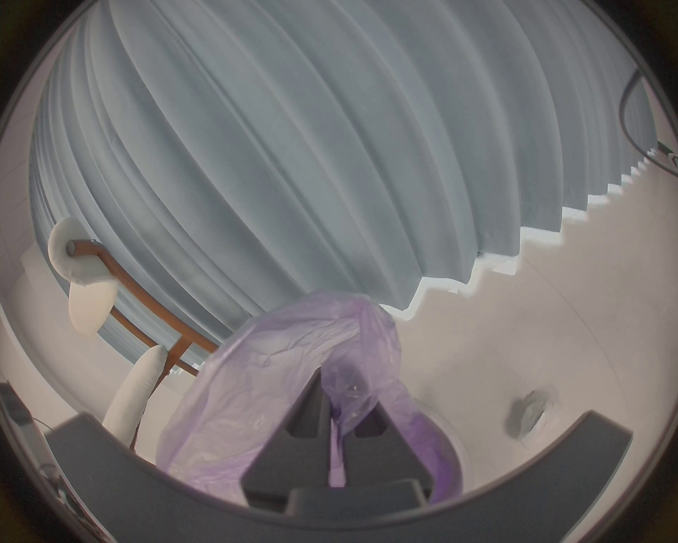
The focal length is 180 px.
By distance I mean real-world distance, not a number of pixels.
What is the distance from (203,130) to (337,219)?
1.146 ft

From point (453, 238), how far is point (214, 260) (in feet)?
1.950

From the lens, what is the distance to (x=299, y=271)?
424 mm

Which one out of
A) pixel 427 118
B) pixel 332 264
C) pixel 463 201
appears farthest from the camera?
pixel 332 264

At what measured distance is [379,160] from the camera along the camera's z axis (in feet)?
1.172

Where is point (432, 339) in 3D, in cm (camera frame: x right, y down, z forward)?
(25.0, 17.5, 43.3)

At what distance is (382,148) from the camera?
0.335 meters

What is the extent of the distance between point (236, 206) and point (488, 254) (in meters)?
0.687

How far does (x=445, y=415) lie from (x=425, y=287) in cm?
37.7

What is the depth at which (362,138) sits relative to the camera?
33.3cm

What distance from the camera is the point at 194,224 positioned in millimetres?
352

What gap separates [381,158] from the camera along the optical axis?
35.2 centimetres

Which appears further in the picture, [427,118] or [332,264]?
[332,264]

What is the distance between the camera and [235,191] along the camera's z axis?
0.318 m

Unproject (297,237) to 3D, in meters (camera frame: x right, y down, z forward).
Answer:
(-0.097, -0.085, 0.424)

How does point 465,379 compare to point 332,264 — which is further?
point 332,264

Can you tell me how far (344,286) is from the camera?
1.726 ft

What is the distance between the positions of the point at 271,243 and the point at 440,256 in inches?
16.92

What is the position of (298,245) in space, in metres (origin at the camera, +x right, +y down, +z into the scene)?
(-0.095, -0.064, 0.427)

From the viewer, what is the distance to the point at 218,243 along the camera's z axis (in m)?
0.395

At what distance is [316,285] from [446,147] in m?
0.431

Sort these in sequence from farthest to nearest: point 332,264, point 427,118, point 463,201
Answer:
point 332,264, point 463,201, point 427,118
